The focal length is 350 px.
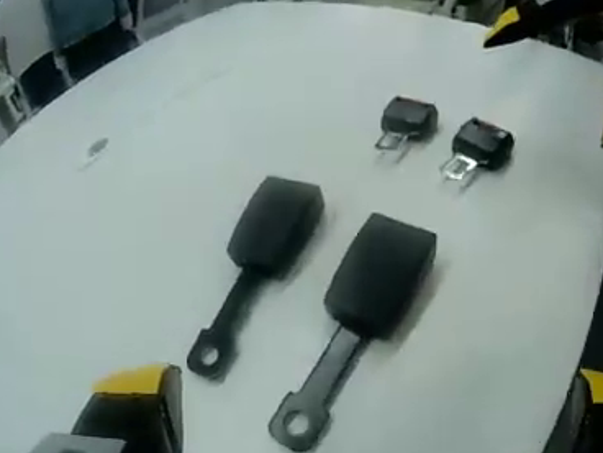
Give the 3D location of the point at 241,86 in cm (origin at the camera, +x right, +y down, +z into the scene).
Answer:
(-8.6, -18.4, 43.5)

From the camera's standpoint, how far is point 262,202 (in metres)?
0.248

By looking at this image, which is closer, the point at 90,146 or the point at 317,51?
the point at 90,146

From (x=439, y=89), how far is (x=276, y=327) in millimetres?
334

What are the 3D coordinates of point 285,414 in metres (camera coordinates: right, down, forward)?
(-0.012, 0.100, 0.168)

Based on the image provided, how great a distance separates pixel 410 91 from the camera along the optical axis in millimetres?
374

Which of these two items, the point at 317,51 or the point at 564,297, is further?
the point at 317,51

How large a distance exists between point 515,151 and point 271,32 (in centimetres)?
52.2

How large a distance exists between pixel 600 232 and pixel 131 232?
397mm

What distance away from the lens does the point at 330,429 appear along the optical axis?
16.2 centimetres

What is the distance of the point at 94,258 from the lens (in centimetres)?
26.7

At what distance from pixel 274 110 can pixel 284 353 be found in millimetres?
272

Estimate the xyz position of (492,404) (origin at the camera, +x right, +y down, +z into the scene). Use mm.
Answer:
(99, 101, 152)

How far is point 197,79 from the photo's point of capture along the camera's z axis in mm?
480

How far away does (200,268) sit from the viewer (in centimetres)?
24.7

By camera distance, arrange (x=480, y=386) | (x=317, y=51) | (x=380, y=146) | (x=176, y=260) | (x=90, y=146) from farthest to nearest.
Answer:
(x=317, y=51), (x=90, y=146), (x=380, y=146), (x=176, y=260), (x=480, y=386)

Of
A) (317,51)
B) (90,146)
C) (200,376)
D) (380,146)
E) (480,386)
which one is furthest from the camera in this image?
(317,51)

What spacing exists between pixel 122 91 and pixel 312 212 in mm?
481

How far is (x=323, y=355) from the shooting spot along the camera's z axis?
188 mm

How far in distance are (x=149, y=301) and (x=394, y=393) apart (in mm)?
173

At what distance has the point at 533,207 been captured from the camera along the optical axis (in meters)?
0.235

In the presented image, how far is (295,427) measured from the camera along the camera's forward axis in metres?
0.164
